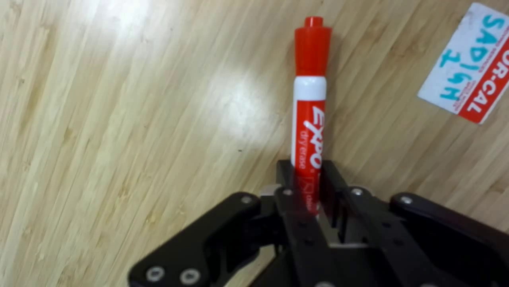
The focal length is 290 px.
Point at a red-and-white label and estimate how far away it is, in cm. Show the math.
Location: (310, 108)
Endpoints: (294, 155), (321, 156)
Apparent span = √((321 - 294)² + (156 - 155)²) = 27 px
True span ≈ 1.4 cm
Distance = focal length · true span / apparent span = 290 · 1.4 / 27 = 15.0 cm
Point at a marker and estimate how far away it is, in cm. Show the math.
Location: (311, 34)
Endpoints: (292, 113), (324, 115)
Apparent span = √((324 - 292)² + (115 - 113)²) = 32 px
True span ≈ 1.6 cm
Distance = focal length · true span / apparent span = 290 · 1.6 / 32 = 14.5 cm
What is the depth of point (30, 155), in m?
0.191
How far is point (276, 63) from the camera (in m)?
0.159
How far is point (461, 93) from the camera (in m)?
0.153
